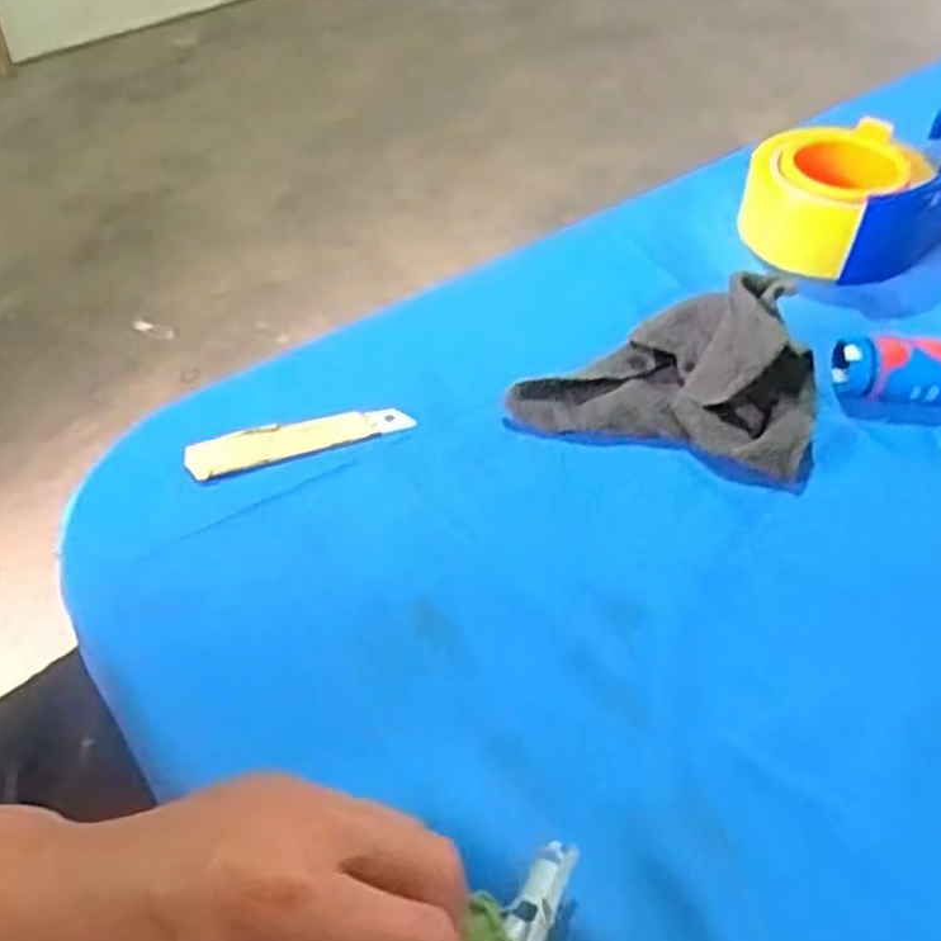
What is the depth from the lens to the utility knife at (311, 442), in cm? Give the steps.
Opposite edges: (184, 468), (401, 411)
Actual span across the line of sight ~ 11.7 cm
Apparent span = sqrt((401 - 184)**2 + (468 - 411)**2) = 224 px
Focal length ~ 960 px
Depth = focal length * actual span / apparent span = 960 * 11.7 / 224 = 50.1 cm
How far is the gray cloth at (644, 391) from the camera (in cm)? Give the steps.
Opposite edges: (507, 391), (812, 462)
Actual span across the line of sight ~ 16.2 cm
Apparent span = sqrt((812 - 507)**2 + (462 - 391)**2) = 313 px
Depth = focal length * actual span / apparent span = 960 * 16.2 / 313 = 49.7 cm
